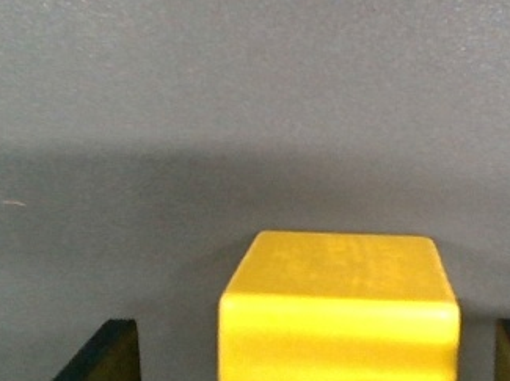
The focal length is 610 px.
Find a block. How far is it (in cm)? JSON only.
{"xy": [338, 323], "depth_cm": 12.2}
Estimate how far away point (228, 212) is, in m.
0.170
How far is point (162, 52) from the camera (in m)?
0.166
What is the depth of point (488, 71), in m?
0.166
